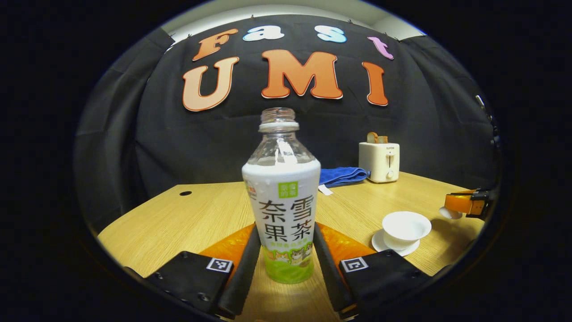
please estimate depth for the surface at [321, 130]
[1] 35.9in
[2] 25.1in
[2] 25.1in
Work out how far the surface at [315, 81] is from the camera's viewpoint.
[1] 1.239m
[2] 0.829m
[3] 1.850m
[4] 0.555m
[4] 0.555m
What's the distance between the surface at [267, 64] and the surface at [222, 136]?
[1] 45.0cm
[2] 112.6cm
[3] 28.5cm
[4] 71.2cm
[1] 45.0cm
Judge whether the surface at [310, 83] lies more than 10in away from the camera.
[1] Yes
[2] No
[1] Yes
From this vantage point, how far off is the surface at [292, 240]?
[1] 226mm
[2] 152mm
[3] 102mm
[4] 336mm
[3] 102mm
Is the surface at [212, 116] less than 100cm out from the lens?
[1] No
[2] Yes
[2] Yes
